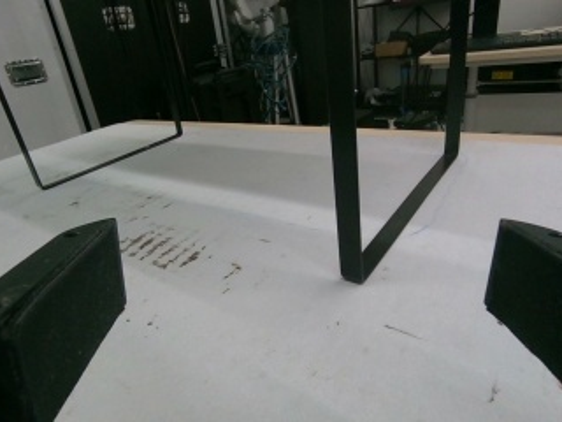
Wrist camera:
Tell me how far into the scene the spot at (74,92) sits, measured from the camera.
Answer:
Depth: 73.0 in.
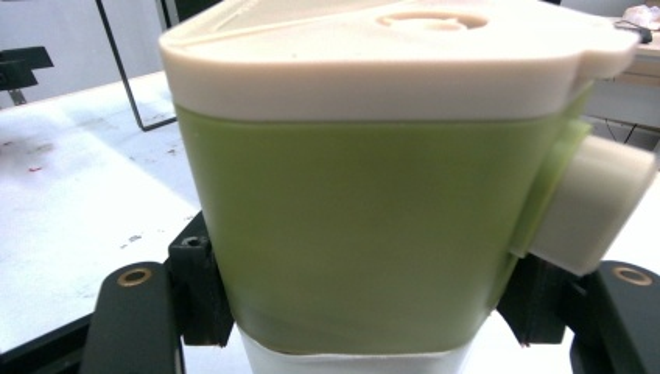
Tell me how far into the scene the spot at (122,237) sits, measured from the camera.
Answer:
Depth: 10.6 in.
